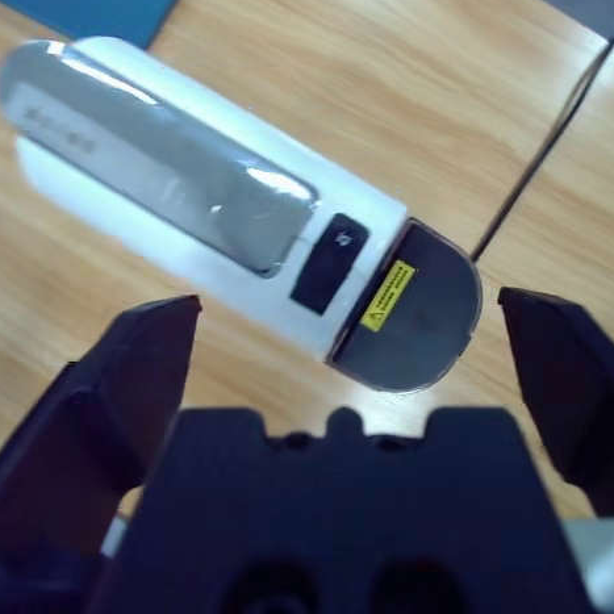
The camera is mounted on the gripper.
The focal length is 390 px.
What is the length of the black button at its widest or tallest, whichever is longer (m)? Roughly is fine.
0.05

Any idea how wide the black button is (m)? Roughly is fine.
0.02

